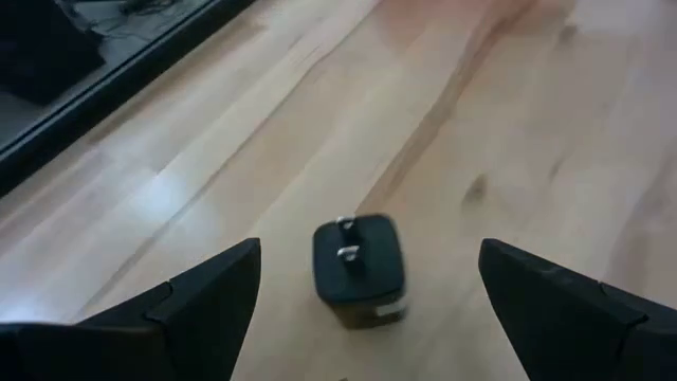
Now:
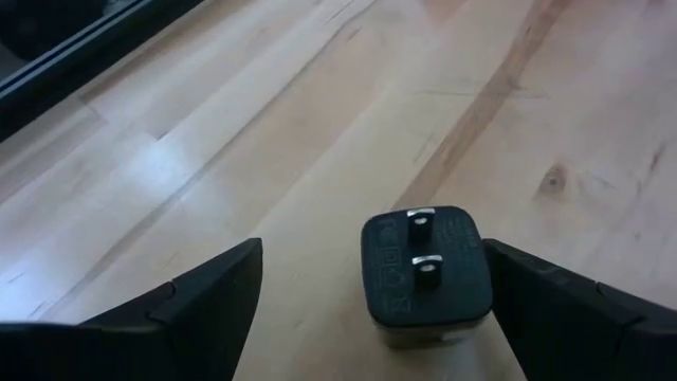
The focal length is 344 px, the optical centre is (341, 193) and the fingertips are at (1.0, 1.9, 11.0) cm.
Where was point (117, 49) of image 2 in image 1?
[120, 96]
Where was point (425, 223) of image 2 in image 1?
[352, 227]
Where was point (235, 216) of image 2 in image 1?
[224, 232]
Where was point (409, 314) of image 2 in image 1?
[344, 293]
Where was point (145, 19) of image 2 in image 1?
[148, 66]
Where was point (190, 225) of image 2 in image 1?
[186, 243]
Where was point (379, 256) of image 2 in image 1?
[325, 253]
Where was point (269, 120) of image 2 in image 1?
[251, 151]
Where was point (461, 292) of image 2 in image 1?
[382, 273]
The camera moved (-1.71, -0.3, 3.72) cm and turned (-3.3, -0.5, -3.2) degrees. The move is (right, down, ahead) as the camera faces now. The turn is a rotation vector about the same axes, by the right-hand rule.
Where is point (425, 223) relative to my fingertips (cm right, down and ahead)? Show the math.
In image 1: (352, 227)
Lens distortion: small
With the camera's turn undone = (352, 227) rotated by (3.3, 0.5, 3.2) degrees = (354, 208)
Disparity in x = 354 - 425 = -71 px
Pixels from centre = 354 - 341 = 13 px
Depth = (focal length × move right - pixels from centre × move ahead) / disparity = (344 × (-1.71) - 13 × 3.72) / (-71) = (-588.24 - 48.36) / (-71) = -636.6 / (-71) = 9.0 cm
Right of the camera = (x - centre x) × depth / focal length = (425 - 341) × 9.0 / 344 = 2.2 cm
Down from the camera = (y - centre y) × depth / focal length = (223 - 193) × 9.0 / 344 = 0.8 cm
Offset = (right, down, depth) - fingertips = (2.2, 0.8, 9.0) - (1.0, 1.9, 11.0) = (1.2, -1.1, -2.0) cm
Would closing now pinch that exact spot? maybe
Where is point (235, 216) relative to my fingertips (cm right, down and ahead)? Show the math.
In image 1: (224, 232)
Lens distortion: small, but the point shifts too little to triangulate reliably
Depth by eye ≈ 17.1 cm
Right of the camera = (x - centre x) × depth / focal length = (235 - 341) × 17.1 / 344 = -5.3 cm
Down from the camera = (y - centre y) × depth / focal length = (216 - 193) × 17.1 / 344 = 1.1 cm
Offset = (right, down, depth) - fingertips = (-5.3, 1.1, 17.1) - (1.0, 1.9, 11.0) = (-6.3, -0.8, 6.1) cm
Would closing now pinch that exact spot? no
